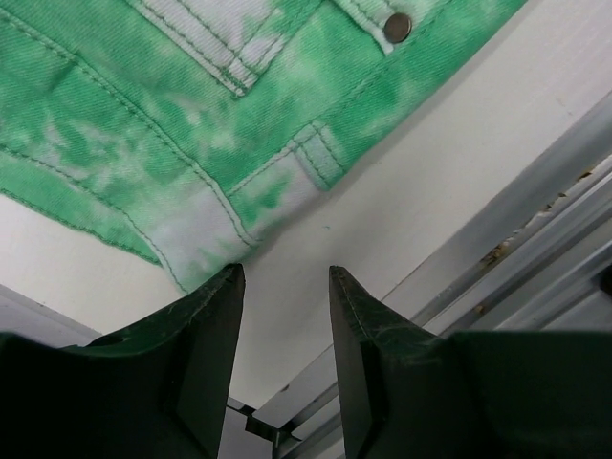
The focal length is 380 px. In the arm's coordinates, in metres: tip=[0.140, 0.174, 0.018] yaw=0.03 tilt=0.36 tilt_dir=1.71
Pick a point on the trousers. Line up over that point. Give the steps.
Trousers: pixel (192, 125)
Going straight down, the gripper lands at: (286, 263)
Error right in the picture: about -0.024 m
Error up in the picture: about 0.063 m
Picture right, in the arm's axes = (cos(yaw), sin(yaw)) = (cos(0.03), sin(0.03)) = (1.000, 0.030)
Picture up, in the arm's axes = (-sin(yaw), cos(yaw)) = (-0.030, 1.000)
Move = error right * picture right + error up * picture up = -0.024 * (1.000, 0.030) + 0.063 * (-0.030, 1.000) = (-0.026, 0.062) m
New position = tip + move = (0.140, 0.174) + (-0.026, 0.062) = (0.114, 0.236) m
Length of the move = sqrt((-0.026)^2 + 0.062^2) = 0.067 m
Lined up already (within 0.02 m)? 0.067 >= 0.02, so no
